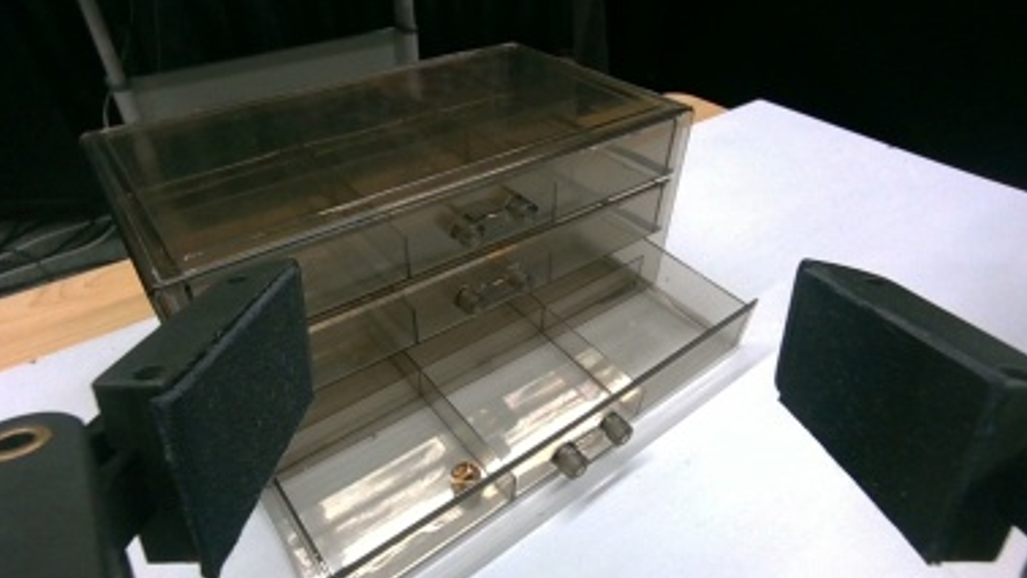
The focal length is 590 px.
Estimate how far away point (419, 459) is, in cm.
24.6
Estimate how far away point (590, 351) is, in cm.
29.5
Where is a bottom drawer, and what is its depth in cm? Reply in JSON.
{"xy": [487, 411], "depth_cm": 26.7}
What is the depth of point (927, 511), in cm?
7.3
